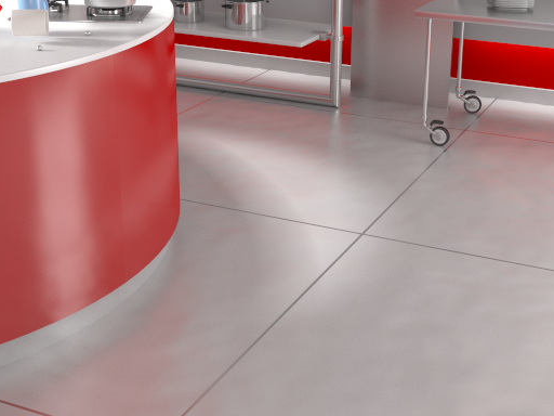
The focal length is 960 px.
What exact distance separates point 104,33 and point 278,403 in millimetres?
1297

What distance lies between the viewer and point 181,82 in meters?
5.80

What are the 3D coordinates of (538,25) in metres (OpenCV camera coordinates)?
(1.20, -0.84, 4.32)

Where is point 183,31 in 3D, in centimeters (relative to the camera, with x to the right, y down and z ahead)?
(-53, -99, 540)

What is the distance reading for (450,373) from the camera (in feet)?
9.37

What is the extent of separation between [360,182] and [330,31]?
142 cm

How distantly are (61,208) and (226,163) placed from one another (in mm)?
1751

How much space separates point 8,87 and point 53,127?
20 cm

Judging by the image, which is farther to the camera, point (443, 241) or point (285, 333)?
point (443, 241)

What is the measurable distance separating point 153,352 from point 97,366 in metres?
0.17

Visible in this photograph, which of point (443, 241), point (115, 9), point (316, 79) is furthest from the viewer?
point (316, 79)

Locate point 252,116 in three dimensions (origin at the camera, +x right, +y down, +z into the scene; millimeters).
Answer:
(-133, -502, 5251)

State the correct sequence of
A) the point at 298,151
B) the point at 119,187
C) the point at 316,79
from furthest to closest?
1. the point at 316,79
2. the point at 298,151
3. the point at 119,187

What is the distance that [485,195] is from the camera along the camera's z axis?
4.17m

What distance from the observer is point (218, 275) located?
11.3 feet

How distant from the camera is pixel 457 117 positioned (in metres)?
5.25

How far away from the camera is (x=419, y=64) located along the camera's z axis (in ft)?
17.6

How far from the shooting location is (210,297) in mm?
3305

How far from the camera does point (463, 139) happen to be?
4.89 metres

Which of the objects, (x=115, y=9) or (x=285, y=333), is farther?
(x=115, y=9)

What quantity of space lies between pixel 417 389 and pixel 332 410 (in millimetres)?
266

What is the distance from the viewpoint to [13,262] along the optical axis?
279 centimetres

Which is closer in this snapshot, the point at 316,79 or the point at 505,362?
the point at 505,362
